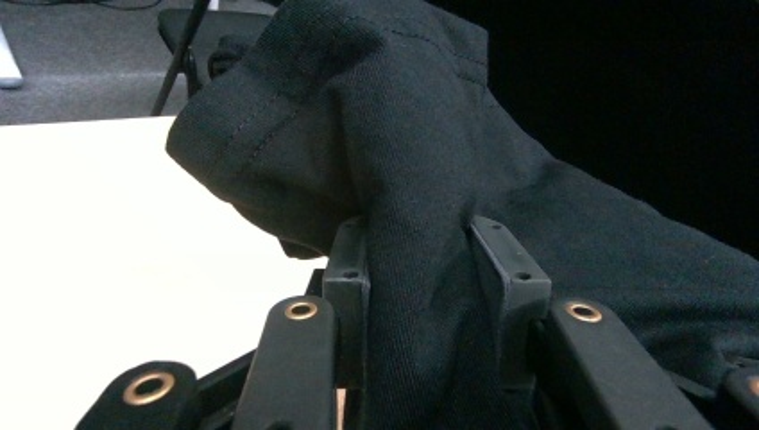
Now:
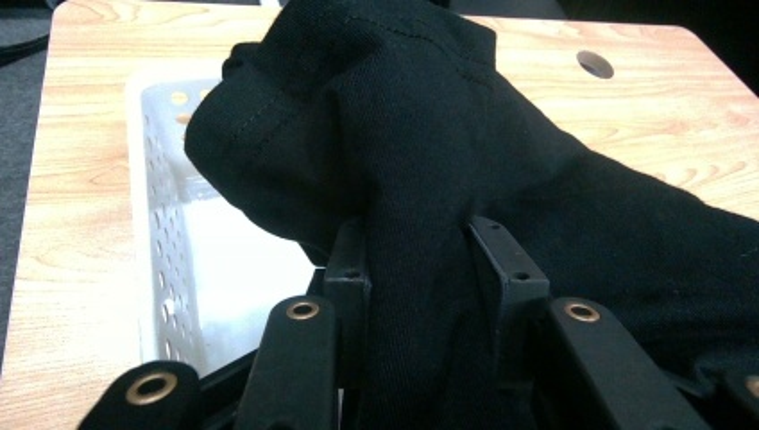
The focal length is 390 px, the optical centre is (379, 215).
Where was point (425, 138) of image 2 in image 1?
moved
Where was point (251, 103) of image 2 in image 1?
moved
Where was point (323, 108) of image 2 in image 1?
moved
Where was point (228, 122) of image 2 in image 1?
moved
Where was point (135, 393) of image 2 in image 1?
on the gripper
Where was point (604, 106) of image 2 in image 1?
hidden
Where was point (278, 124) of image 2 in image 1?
moved
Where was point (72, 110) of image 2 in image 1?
out of view
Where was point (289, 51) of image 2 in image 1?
moved
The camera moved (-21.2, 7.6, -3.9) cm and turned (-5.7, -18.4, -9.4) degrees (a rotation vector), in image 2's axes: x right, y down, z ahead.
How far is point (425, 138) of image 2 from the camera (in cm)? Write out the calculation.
Match in image 1: it moved, so can't triangulate
Estimated depth ≈ 9.3 cm
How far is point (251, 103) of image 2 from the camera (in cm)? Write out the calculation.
Match in image 1: it moved, so can't triangulate
Estimated depth ≈ 9.7 cm
